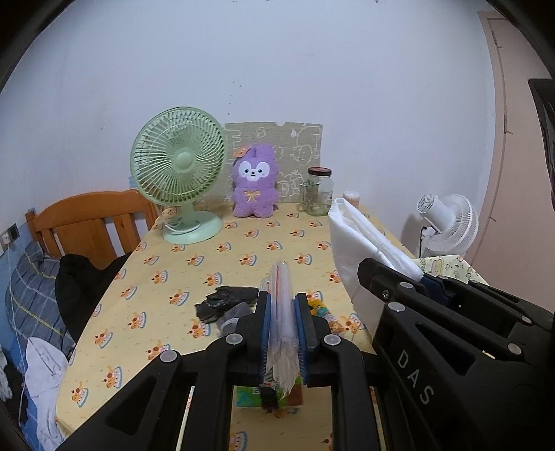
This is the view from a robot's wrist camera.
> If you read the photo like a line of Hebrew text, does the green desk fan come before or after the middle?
after
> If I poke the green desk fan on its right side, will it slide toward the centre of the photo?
no
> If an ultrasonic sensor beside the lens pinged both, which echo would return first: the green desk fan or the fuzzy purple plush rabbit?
the green desk fan
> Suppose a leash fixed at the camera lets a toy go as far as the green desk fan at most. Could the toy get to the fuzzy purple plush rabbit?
no
